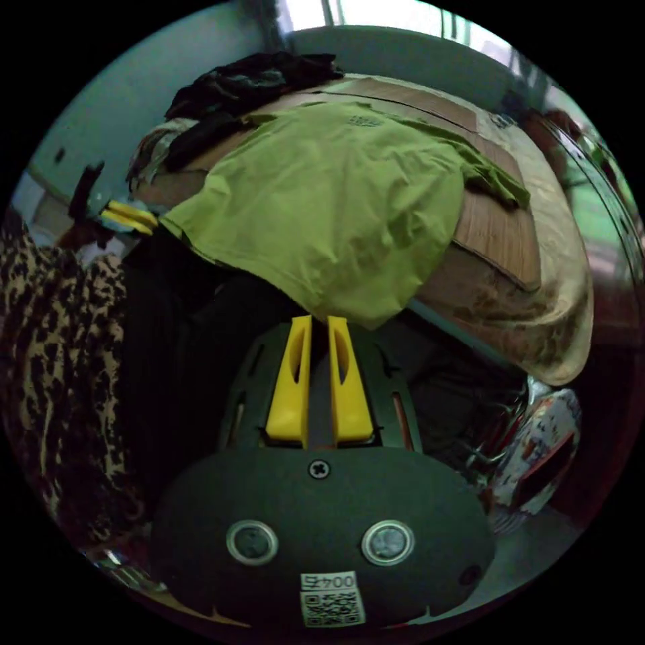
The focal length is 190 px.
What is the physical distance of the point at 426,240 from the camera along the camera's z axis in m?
0.261

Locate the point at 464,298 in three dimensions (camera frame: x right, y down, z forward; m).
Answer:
(0.258, -0.055, 0.287)

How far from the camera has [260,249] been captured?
0.272m

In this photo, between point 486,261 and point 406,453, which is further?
point 486,261

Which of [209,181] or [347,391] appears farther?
[209,181]

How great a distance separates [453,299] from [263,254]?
344 millimetres

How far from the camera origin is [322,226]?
0.877 feet

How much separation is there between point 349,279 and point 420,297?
16.5cm

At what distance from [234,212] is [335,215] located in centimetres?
20.3

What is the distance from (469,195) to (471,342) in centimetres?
30.3

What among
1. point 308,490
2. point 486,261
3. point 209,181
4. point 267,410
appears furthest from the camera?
point 209,181

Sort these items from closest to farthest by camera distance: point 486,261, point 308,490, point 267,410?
point 308,490 → point 267,410 → point 486,261

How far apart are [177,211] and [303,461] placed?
1.676 feet

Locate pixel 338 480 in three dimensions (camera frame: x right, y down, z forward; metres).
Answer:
(0.004, 0.042, 0.042)

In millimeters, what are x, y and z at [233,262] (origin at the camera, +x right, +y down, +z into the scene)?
(-143, -104, 263)

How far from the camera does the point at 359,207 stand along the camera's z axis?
0.872ft

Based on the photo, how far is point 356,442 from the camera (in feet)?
0.198

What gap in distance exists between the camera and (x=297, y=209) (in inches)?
11.10

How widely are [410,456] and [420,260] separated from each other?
0.987 feet

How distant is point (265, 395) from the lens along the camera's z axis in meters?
0.071

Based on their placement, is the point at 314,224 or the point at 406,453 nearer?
the point at 406,453

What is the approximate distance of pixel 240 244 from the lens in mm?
280

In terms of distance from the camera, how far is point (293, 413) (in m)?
0.066
